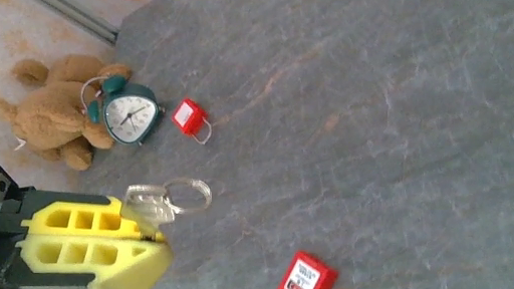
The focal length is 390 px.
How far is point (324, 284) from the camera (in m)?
0.338
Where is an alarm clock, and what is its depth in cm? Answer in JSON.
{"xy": [127, 108], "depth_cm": 58.7}
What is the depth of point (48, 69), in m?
0.758
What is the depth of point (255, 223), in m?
0.428
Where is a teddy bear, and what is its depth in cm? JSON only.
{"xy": [49, 121], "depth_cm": 63.3}
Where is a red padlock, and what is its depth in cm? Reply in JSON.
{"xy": [190, 116], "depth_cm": 53.4}
